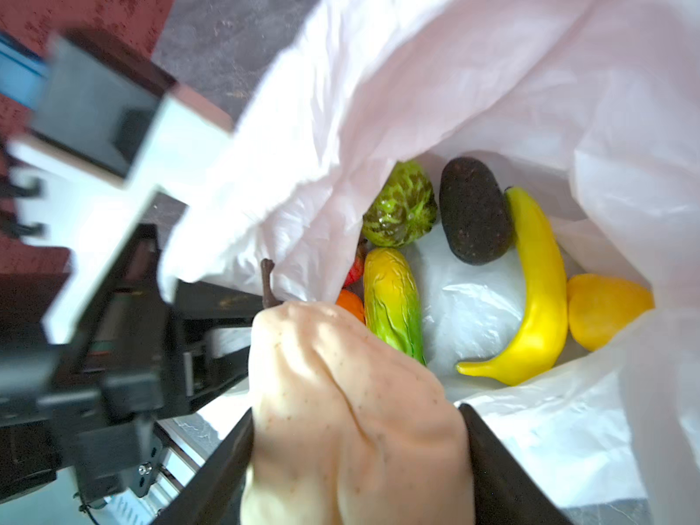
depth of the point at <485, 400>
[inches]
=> 7.2in
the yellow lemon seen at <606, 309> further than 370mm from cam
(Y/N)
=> N
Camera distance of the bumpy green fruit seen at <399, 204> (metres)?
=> 0.245m
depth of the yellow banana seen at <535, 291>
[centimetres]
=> 22.8cm
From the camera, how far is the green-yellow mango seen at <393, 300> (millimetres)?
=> 246mm
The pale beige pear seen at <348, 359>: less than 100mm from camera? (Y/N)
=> Y
